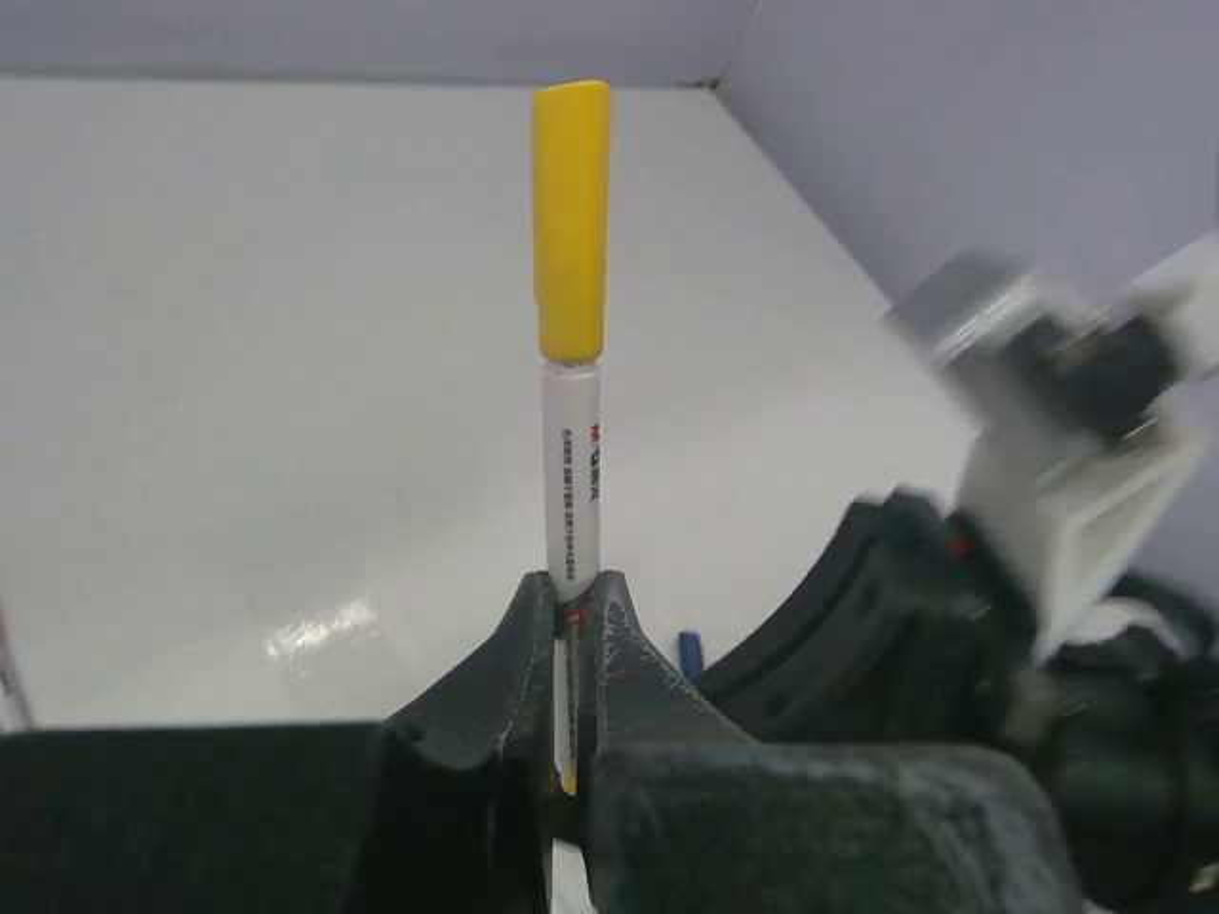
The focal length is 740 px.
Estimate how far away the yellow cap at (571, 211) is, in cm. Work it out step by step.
Physical size ≈ 4.1 cm
Endpoints: (571, 84), (571, 360)
Size in pixels = 360 - 84 = 276 px
Depth = focal length × physical size / size in pixels = 740 × 4.1 / 276 = 11.0 cm
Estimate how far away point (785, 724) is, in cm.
15.6
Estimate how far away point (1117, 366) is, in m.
0.125
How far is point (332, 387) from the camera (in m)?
0.392
